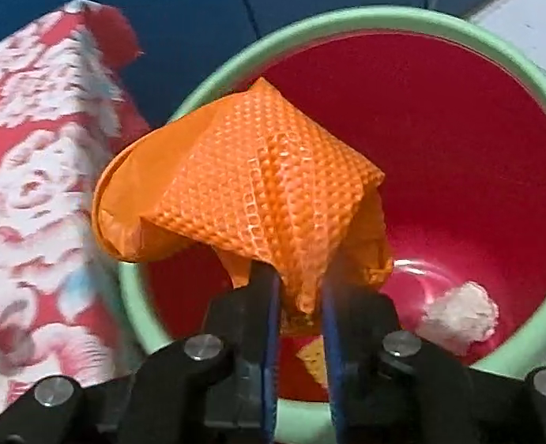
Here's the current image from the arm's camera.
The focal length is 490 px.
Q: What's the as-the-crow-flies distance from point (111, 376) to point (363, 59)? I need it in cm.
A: 24.2
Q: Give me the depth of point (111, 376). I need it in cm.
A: 19.1
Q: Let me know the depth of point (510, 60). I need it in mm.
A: 232
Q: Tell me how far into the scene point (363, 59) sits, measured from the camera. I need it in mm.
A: 303
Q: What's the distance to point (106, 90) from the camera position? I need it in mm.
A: 369
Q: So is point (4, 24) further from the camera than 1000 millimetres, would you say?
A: no
